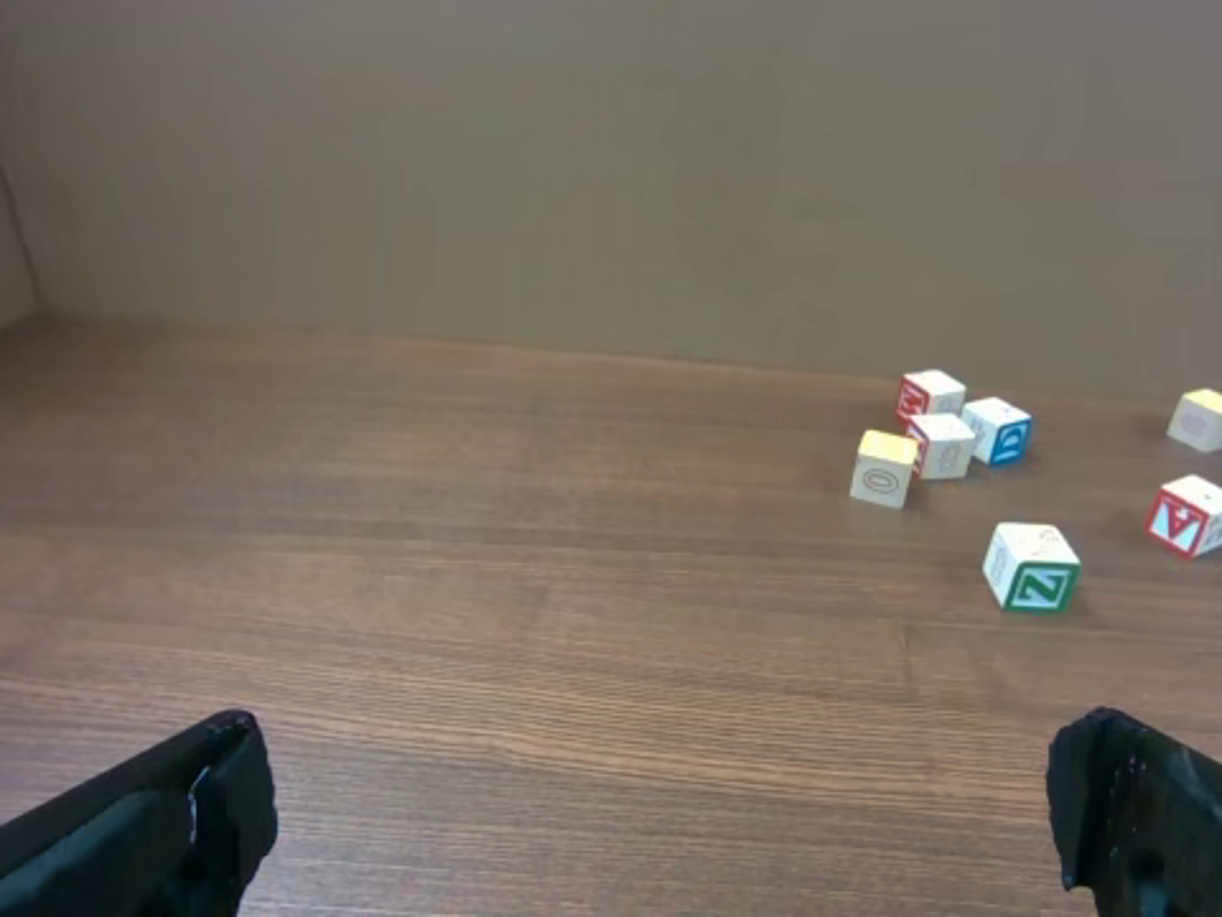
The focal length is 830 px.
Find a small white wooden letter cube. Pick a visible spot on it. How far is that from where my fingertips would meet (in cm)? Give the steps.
Where the fingertips would meet: at (668, 753), depth ≈ 9.5 cm
Small white wooden letter cube: at (887, 454), depth ≈ 45.7 cm
Ahead = object depth − fingertip depth = 45.7 − 9.5 = 36.2 cm
Right of the fingertips ≈ 11.7 cm
Down from the fingertips ≈ -3.7 cm
Total distance = √(ahead² + right² + down²) = √(36.2² + 11.7² + (-3.7)²) = 38.2 cm
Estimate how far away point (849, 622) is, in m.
0.377
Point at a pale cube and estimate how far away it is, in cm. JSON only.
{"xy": [1210, 416], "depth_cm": 53.9}
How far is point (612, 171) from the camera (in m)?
0.565
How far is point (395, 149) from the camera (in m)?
0.567
